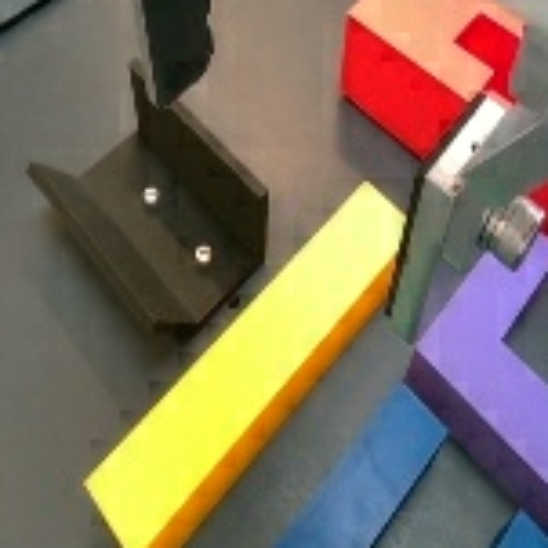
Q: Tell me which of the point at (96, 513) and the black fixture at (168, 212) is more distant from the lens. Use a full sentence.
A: Seen from the camera, of the point at (96, 513) and the black fixture at (168, 212) the further one is the black fixture at (168, 212).
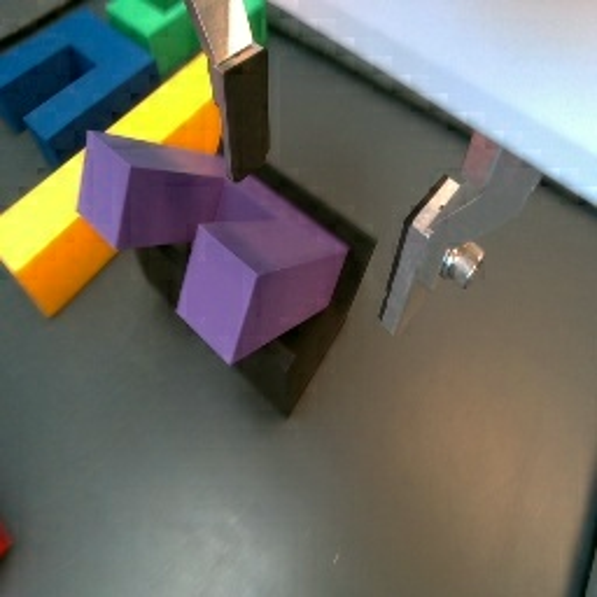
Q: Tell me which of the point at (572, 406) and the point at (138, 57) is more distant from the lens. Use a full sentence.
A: Seen from the camera, of the point at (572, 406) and the point at (138, 57) the further one is the point at (138, 57).
